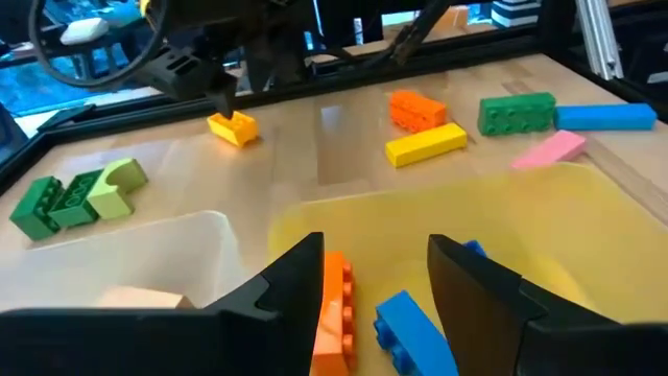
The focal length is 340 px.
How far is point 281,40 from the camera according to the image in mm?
367

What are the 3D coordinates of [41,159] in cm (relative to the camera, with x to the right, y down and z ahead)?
(-40.0, -4.4, 45.2)

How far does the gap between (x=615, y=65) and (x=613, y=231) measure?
0.309 meters

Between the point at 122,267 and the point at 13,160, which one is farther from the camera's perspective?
the point at 13,160

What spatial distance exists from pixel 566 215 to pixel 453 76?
296 millimetres

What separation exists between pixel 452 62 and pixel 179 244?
41.9 cm

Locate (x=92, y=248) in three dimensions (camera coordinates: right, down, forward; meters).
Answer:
(-0.156, 0.036, 0.213)

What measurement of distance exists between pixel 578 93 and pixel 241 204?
1.258 ft

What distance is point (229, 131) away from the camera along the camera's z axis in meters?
0.390

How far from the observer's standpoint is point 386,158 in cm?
33.5

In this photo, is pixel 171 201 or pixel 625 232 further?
pixel 171 201

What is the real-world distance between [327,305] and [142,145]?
0.379 meters

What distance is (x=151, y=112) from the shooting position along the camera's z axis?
47.6 centimetres

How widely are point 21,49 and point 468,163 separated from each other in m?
2.013

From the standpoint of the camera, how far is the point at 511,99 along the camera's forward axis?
0.322 m

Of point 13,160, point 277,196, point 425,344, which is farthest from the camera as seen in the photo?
point 13,160

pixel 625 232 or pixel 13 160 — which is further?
pixel 13 160

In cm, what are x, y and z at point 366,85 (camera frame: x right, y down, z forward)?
(4.1, -14.8, 47.0)

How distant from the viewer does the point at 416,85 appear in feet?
1.471

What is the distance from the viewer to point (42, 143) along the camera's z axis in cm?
47.0

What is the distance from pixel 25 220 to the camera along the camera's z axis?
12.20 inches

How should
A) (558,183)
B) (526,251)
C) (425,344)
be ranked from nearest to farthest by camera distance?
(425,344) < (558,183) < (526,251)

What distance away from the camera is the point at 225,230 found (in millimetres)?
203
